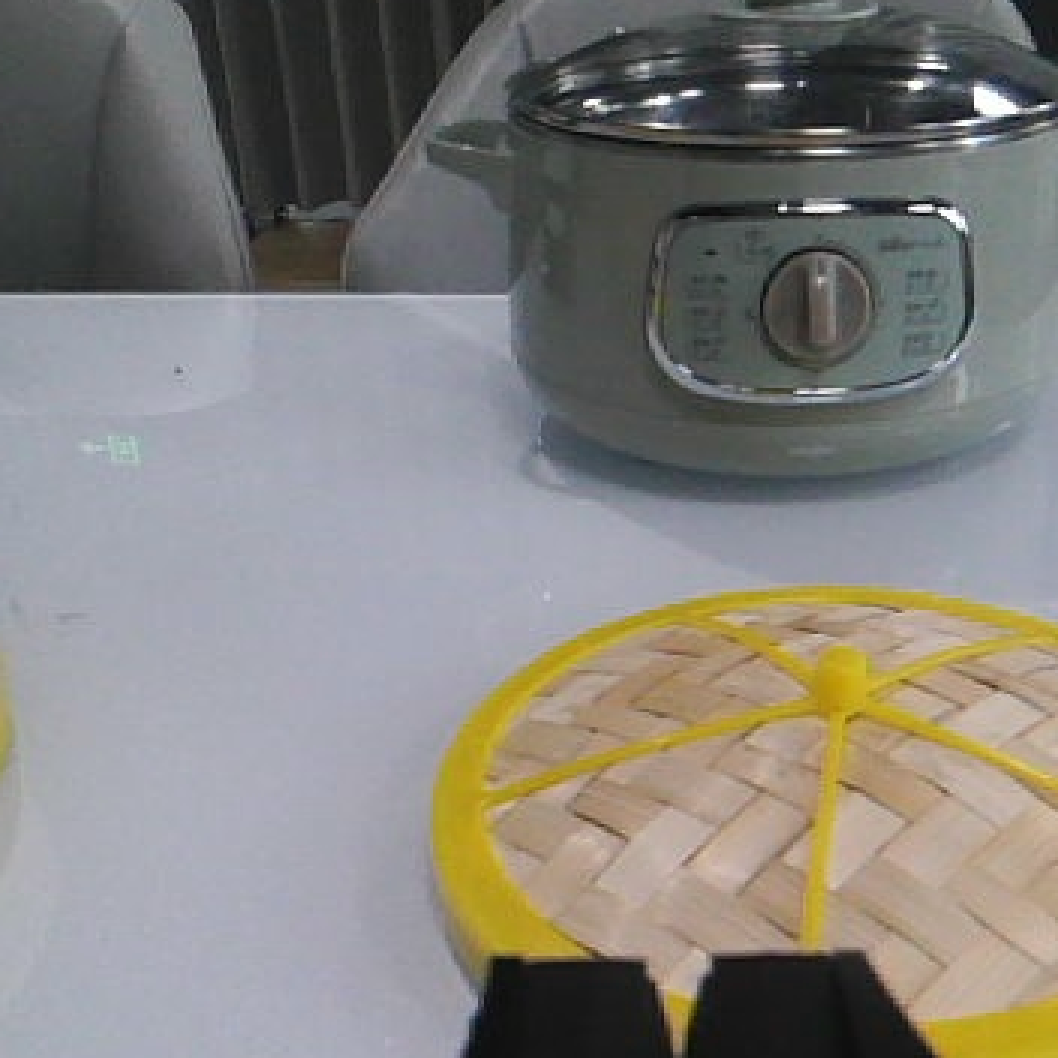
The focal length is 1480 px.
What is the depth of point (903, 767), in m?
0.371
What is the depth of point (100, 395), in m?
0.734
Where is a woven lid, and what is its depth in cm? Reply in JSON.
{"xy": [957, 791], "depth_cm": 36.6}
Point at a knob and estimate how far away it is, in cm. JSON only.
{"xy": [816, 308], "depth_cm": 54.0}
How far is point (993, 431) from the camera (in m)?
0.607
